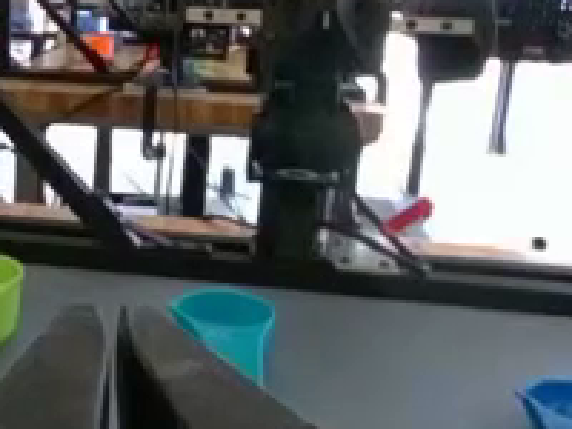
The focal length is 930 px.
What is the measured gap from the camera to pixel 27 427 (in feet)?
0.243

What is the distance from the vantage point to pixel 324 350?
708 mm

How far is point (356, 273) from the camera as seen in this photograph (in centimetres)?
83.2

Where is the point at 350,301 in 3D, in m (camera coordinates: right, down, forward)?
(0.048, 0.073, 0.820)

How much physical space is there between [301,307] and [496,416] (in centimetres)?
19.7

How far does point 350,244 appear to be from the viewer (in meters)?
0.854

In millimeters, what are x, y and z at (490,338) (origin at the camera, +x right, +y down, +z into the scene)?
(147, 94, 770)

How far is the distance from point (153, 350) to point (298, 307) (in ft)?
2.296

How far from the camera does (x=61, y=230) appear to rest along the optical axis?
2.874 ft

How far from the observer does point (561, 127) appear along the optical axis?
4067 millimetres

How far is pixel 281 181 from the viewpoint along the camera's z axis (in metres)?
0.777

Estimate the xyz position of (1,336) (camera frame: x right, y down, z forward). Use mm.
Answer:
(-201, 87, 642)

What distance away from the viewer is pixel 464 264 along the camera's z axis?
90.9cm

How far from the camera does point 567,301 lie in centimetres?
85.7
